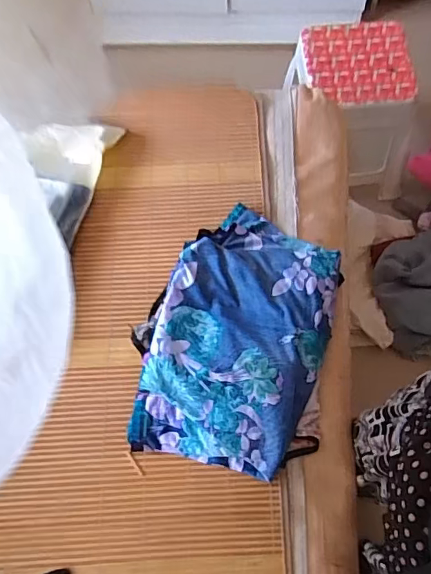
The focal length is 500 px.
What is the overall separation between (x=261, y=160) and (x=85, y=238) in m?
0.310

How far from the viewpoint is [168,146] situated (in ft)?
2.899

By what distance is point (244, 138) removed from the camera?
877 mm

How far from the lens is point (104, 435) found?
0.689 m

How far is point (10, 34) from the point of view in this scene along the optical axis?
41.3 cm

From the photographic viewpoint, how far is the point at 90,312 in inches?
30.10

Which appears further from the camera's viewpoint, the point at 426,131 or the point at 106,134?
the point at 426,131

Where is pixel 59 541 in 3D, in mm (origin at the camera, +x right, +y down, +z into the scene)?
(-202, 333, 628)

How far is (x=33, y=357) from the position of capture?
49.2cm

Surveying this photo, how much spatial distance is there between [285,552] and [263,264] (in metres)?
0.390

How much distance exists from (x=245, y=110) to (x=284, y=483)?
60.7 cm

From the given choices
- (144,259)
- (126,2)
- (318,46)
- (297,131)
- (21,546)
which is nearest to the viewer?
(21,546)

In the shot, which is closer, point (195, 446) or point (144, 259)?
point (195, 446)

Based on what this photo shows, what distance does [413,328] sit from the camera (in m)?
1.168

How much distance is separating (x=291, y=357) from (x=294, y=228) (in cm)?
22.5

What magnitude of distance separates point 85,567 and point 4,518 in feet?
0.417

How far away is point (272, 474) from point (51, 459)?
297 millimetres

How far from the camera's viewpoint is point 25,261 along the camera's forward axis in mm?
505

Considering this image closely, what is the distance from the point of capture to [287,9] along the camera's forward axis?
5.273 feet

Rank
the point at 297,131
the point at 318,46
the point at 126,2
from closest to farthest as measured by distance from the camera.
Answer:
the point at 297,131
the point at 318,46
the point at 126,2

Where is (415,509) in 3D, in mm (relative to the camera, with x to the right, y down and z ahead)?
(145, 163, 339)

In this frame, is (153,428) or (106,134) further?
(106,134)

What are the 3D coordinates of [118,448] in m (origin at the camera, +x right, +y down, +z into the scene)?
(-0.134, 0.227, 0.684)
